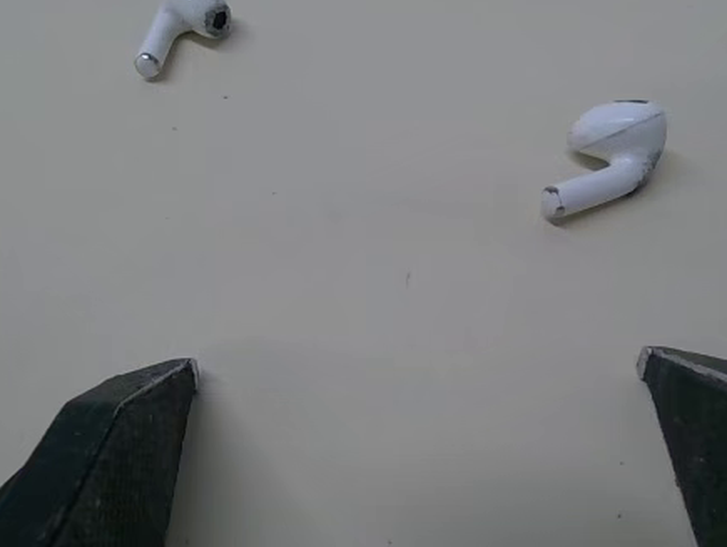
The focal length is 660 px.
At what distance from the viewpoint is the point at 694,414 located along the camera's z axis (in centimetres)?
8.4

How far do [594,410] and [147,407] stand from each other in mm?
65

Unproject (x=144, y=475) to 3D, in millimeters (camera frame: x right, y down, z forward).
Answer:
(-26, 24, 77)

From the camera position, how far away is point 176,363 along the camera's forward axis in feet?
0.337

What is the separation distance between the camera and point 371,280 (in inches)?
4.51

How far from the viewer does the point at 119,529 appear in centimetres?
7.0

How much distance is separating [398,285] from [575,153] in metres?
0.047

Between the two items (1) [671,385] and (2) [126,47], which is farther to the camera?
(2) [126,47]

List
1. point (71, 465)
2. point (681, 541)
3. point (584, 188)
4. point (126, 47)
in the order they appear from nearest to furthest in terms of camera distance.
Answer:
point (71, 465)
point (681, 541)
point (584, 188)
point (126, 47)

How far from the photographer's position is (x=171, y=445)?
0.091 m

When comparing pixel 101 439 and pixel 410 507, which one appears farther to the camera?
pixel 410 507

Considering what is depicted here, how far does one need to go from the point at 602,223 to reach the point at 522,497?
0.055 metres

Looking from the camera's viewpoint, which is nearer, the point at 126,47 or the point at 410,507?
the point at 410,507

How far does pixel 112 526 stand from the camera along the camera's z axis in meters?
0.069

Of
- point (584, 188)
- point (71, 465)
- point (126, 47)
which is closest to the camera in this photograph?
point (71, 465)

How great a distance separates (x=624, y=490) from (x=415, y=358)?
1.45 inches

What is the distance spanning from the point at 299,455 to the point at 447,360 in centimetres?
2.8

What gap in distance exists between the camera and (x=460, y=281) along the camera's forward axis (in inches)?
4.51

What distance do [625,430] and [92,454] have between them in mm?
75

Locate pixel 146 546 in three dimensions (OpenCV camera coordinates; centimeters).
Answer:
(-2.6, 3.2, 7.6)

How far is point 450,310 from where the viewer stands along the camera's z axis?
111mm

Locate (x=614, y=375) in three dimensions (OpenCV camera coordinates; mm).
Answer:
(40, 16, 103)

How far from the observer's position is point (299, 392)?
10.3cm
